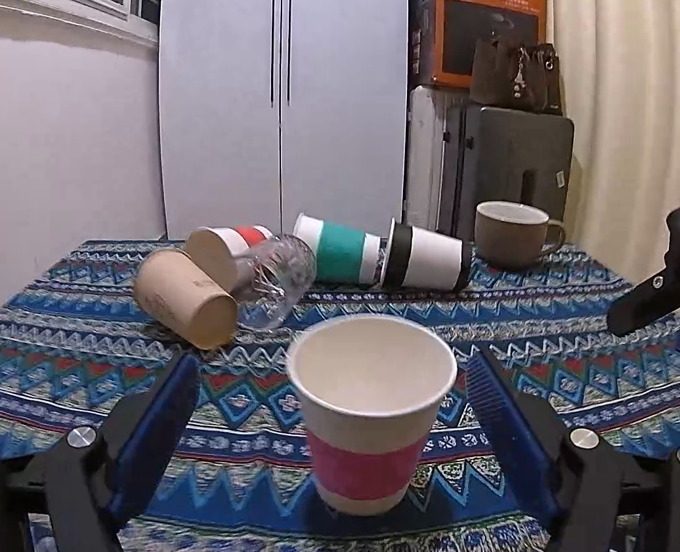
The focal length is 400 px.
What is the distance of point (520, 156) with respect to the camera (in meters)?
1.09

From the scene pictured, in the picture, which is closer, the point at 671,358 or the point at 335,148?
the point at 671,358

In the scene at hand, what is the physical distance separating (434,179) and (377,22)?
66.5cm

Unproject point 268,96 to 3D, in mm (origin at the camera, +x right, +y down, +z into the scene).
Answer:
(-278, -690, 1443)

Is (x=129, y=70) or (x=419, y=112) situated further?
(x=419, y=112)

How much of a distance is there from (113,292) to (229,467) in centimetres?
29.2

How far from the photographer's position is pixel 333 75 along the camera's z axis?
4.687 feet

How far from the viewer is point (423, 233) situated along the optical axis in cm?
42.4

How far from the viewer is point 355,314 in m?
0.40

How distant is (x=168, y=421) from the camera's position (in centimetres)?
9.1

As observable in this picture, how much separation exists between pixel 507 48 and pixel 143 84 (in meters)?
1.29

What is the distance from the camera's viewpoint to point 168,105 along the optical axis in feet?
4.66

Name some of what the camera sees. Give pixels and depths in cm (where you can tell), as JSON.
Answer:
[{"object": "black-and-white cup", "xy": [426, 257], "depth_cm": 41.3}, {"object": "red-banded cup", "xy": [235, 244], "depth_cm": 39.8}, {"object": "teal-banded cup", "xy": [337, 248], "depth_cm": 42.4}, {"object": "brown paper cup", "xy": [186, 300], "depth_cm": 30.5}, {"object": "pink band", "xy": [367, 474]}, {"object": "patterned tablecloth", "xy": [596, 402], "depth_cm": 26.0}]

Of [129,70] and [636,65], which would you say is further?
[129,70]

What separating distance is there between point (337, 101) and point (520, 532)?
5.051 ft

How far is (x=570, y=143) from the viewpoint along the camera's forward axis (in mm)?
1088

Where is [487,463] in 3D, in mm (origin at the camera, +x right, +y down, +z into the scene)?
(91, 117, 220)

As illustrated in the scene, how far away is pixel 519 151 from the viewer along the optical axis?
3.555ft
